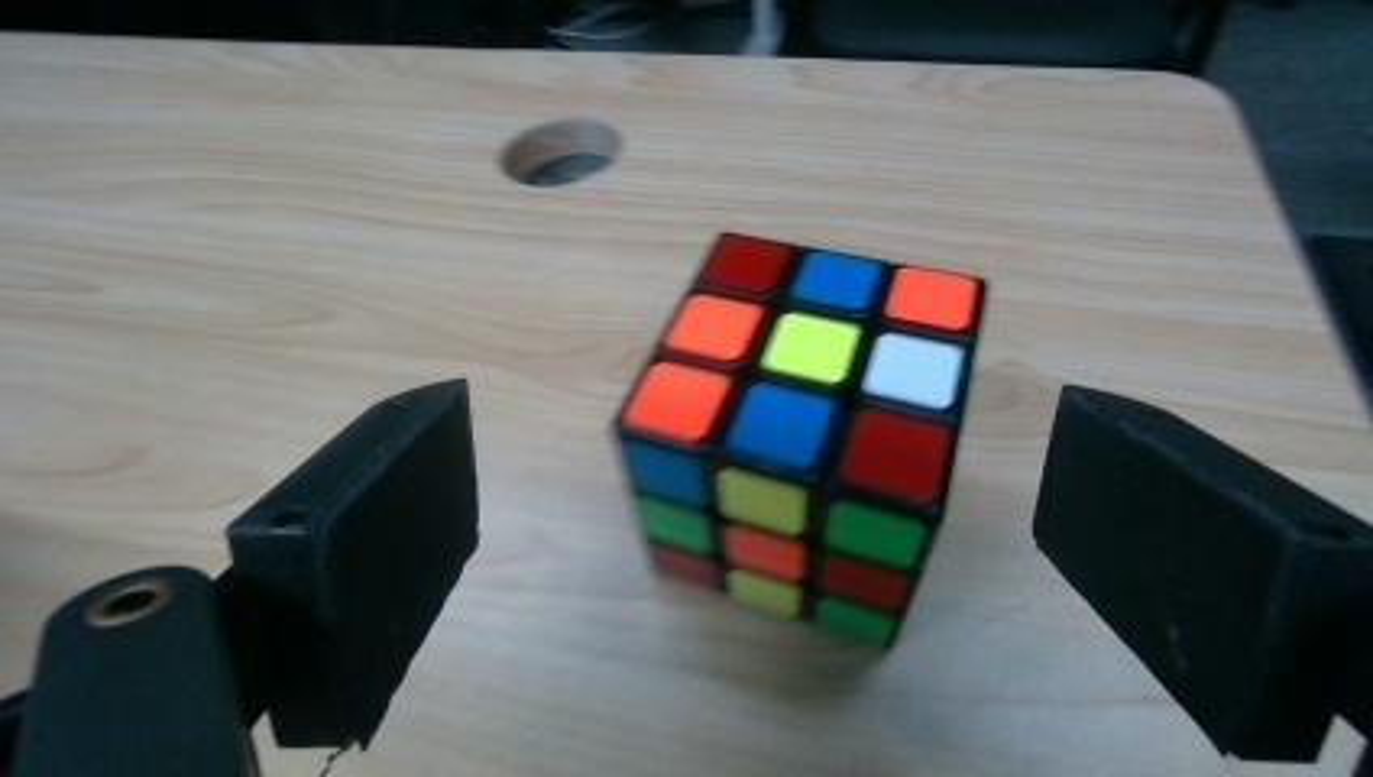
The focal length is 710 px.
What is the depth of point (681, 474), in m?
0.122
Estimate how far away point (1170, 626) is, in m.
0.073
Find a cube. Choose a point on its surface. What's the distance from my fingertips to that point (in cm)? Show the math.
Where the fingertips would meet: at (741, 429), depth ≈ 11.2 cm
Cube: at (801, 438), depth ≈ 11.4 cm
Forward = object depth − fingertip depth = 11.4 − 11.2 = 0.2 cm
Right of the fingertips ≈ 1.0 cm
Down from the fingertips ≈ 0.2 cm
Total distance = √(forward² + right² + down²) = √(0.2² + 1.0² + 0.2²) = 1.0 cm
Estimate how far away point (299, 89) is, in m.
0.344
